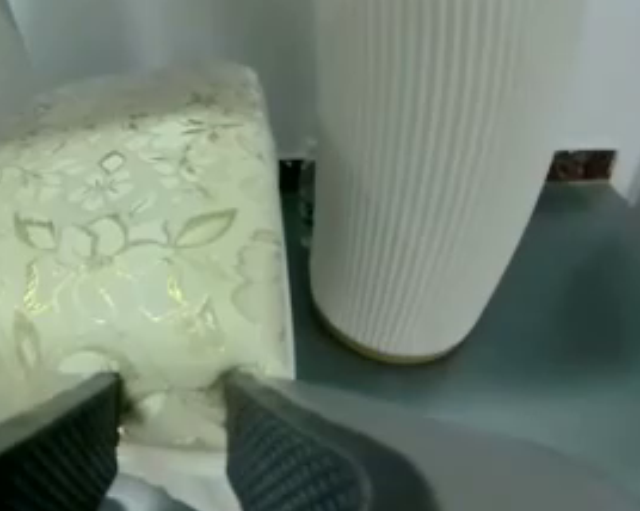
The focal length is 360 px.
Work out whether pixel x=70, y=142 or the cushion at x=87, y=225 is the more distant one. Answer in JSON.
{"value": "pixel x=70, y=142"}
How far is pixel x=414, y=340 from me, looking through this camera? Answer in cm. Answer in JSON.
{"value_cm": 50.9}
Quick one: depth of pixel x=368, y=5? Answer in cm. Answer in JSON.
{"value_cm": 26.9}
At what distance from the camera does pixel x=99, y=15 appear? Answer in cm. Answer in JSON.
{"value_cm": 50.1}
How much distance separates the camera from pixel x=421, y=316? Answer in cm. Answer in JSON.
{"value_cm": 47.5}
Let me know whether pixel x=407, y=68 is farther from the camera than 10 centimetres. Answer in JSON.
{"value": true}
